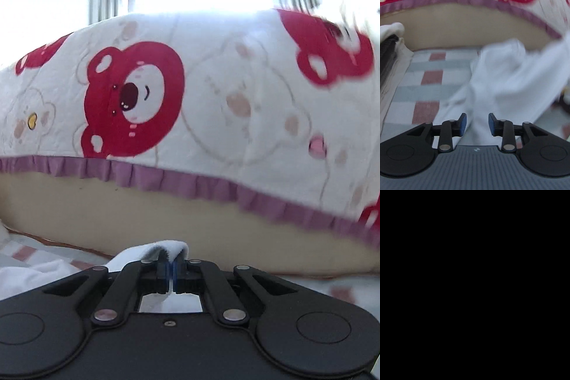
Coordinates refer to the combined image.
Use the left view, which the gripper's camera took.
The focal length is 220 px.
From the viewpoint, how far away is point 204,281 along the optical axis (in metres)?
0.08

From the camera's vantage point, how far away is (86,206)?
439 millimetres

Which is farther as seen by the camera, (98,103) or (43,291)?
(98,103)

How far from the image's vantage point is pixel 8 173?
460 millimetres

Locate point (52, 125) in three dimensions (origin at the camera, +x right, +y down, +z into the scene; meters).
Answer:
(-0.287, -0.142, 0.385)

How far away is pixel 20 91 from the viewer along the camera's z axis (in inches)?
15.13

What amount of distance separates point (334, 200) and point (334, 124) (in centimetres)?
13.3

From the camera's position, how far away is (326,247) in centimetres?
38.1

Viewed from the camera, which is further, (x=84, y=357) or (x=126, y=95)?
(x=126, y=95)

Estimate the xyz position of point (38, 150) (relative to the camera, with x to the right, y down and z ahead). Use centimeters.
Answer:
(-34.0, -9.7, 40.6)

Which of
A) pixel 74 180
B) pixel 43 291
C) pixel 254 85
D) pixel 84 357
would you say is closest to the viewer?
pixel 84 357

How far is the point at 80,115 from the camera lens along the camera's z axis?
1.210 ft

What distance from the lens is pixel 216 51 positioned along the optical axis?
30.8cm

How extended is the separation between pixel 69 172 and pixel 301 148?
443 mm

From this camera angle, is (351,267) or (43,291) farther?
(351,267)

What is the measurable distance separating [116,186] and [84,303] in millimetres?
368

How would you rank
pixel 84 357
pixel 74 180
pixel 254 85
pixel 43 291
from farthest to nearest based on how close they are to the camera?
1. pixel 74 180
2. pixel 254 85
3. pixel 43 291
4. pixel 84 357

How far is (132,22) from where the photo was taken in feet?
1.06

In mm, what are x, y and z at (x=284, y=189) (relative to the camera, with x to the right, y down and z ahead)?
(159, -2, 342)

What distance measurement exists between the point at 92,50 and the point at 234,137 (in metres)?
0.33

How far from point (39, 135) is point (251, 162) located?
0.44 metres

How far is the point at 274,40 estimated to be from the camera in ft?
0.94

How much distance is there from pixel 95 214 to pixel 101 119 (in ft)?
0.67
